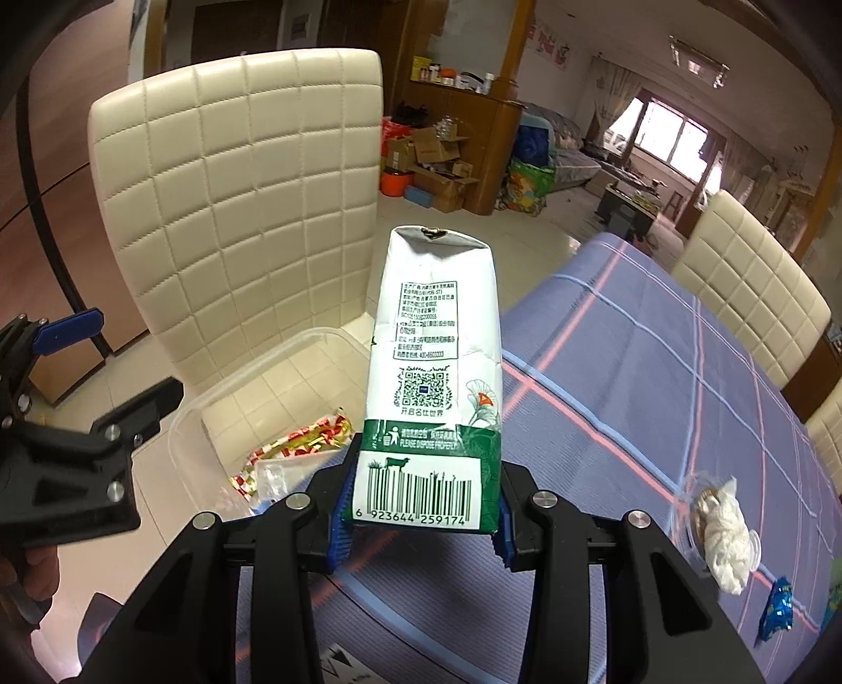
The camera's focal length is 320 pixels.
Relative to the camera, the crushed milk carton at pixel <428, 469> sits at a depth of 0.08 meters.
To fit around the crushed milk carton at pixel <428, 469>, the fingers should spread 0.04 meters.
